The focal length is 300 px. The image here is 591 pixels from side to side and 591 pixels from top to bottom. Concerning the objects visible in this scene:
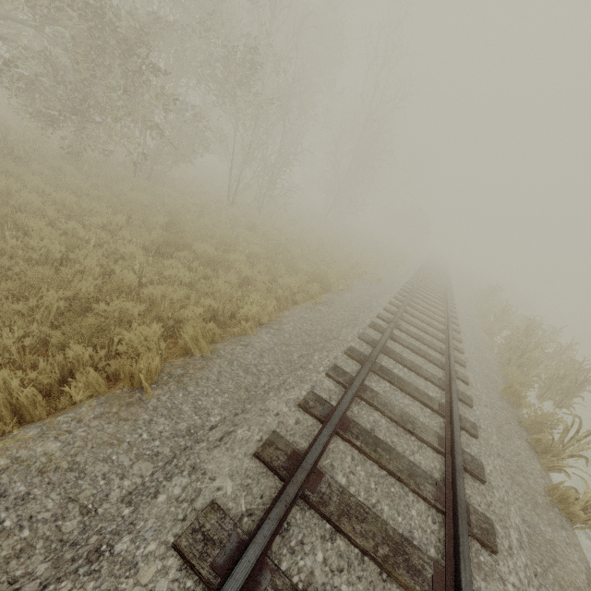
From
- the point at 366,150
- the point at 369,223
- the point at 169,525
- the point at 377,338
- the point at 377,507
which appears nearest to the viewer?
the point at 169,525

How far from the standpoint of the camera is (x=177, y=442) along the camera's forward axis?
2904mm

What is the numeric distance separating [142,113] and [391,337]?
9996mm

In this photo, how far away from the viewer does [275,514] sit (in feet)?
7.52

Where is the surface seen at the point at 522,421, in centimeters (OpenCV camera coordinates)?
(505, 281, 658)

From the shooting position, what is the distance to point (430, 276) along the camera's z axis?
2008 centimetres

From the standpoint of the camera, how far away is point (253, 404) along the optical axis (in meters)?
3.64

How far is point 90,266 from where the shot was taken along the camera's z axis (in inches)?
196

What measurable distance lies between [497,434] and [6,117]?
68.8 ft

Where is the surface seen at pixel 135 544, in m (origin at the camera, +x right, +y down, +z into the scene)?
(-1.09, 1.69, 2.01)

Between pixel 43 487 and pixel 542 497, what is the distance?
6.19 meters

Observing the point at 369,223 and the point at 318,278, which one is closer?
the point at 318,278

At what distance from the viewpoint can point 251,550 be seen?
2.02m

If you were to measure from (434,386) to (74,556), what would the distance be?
573cm

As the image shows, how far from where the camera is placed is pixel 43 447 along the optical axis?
2.44 metres

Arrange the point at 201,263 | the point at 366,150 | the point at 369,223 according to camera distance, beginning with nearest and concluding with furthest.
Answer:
the point at 201,263
the point at 366,150
the point at 369,223

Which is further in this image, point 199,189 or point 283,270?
point 199,189

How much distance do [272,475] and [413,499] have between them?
5.39 ft

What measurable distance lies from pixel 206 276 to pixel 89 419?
4849 millimetres

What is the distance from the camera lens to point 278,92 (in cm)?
1465

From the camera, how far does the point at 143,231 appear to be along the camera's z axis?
7.36 meters

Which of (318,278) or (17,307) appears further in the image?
(318,278)

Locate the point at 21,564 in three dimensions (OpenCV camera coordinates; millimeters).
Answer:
(-1690, 1662, 1824)
